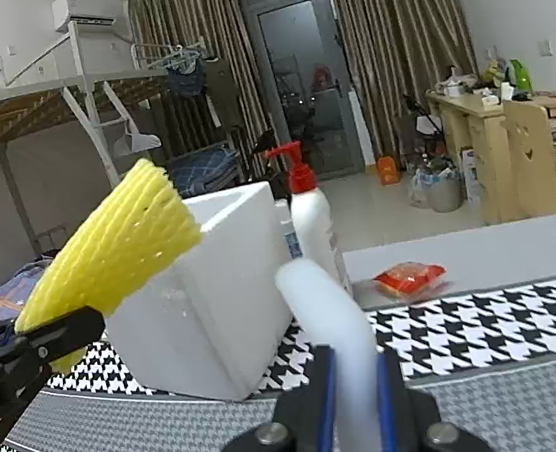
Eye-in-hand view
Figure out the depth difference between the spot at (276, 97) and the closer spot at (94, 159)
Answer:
76.4 cm
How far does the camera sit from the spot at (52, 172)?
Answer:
269.5 cm
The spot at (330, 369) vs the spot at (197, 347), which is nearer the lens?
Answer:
The spot at (330, 369)
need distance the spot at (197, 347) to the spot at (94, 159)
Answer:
332.7 cm
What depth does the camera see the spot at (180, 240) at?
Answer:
19.4 cm
